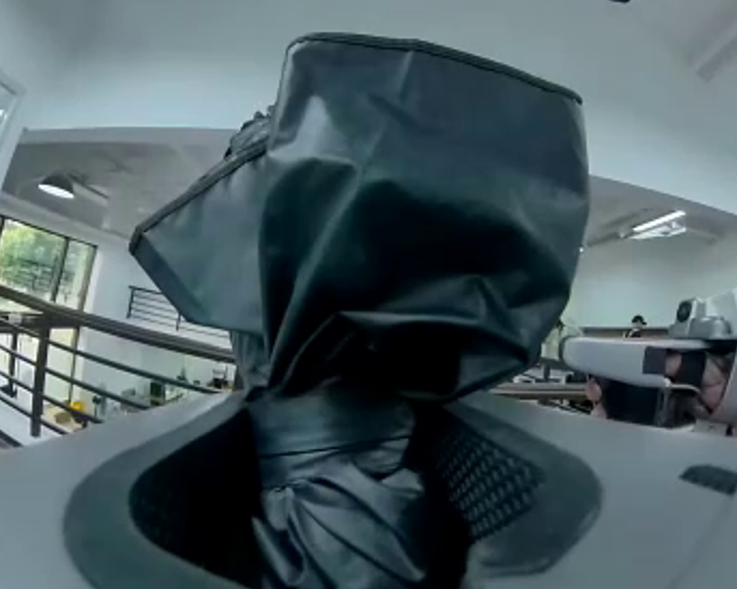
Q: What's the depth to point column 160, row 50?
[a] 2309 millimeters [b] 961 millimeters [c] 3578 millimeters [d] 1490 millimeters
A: d
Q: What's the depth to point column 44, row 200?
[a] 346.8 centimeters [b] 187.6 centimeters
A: a
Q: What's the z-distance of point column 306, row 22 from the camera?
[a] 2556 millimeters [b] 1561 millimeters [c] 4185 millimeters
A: b
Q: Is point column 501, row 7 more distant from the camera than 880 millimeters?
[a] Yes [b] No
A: a
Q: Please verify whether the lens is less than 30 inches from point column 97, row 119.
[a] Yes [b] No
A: b
